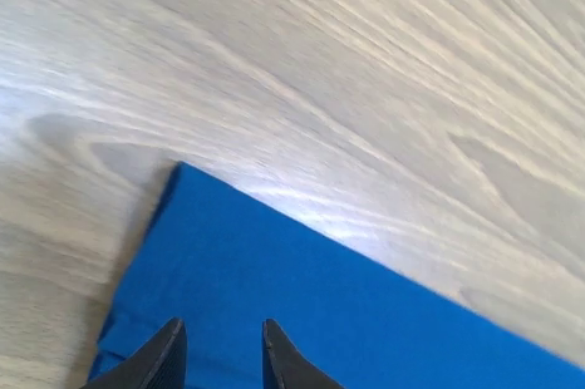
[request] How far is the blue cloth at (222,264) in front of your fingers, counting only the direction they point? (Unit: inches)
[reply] It's 2.4 in.
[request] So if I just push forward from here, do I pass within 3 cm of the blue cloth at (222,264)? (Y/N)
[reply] N
